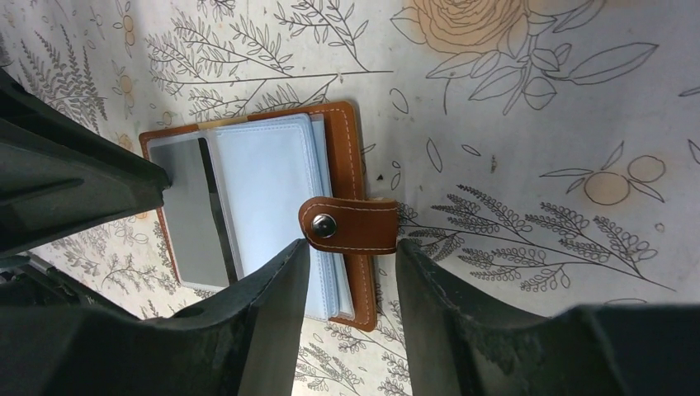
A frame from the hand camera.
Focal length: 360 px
[request] Estimate the real-world distance between point [443, 47] and point [527, 52].
[reply] approx. 0.027m
[request] Estimate the real-world distance between point [109, 229] and point [684, 177].
[reply] approx. 0.355m
[request] Estimate the real-world distance between point [357, 99] and point [249, 285].
[reply] approx. 0.087m
